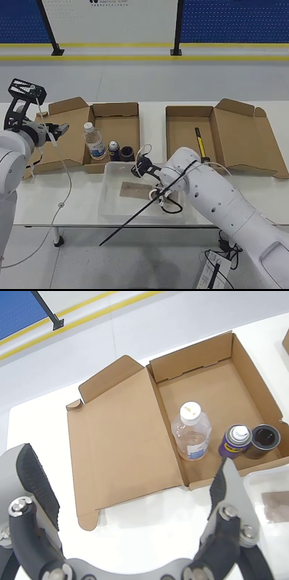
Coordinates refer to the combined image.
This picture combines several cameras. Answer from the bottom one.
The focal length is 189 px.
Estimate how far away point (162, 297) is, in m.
1.765
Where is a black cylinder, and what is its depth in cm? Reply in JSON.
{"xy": [263, 439], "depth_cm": 35.1}
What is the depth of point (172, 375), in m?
0.501
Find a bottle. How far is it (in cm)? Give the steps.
Position in the image: (191, 431)
Edge pixels: (174, 436), (211, 425)
Span in the image = √((211 - 174)² + (436 - 425)²) = 39 px
Real span ≈ 6.4 cm
Depth = focal length × real span / span in the image = 189 × 6.4 / 39 = 31.0 cm
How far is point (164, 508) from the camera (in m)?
0.423
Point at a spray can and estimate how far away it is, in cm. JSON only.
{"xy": [235, 441], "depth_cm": 32.4}
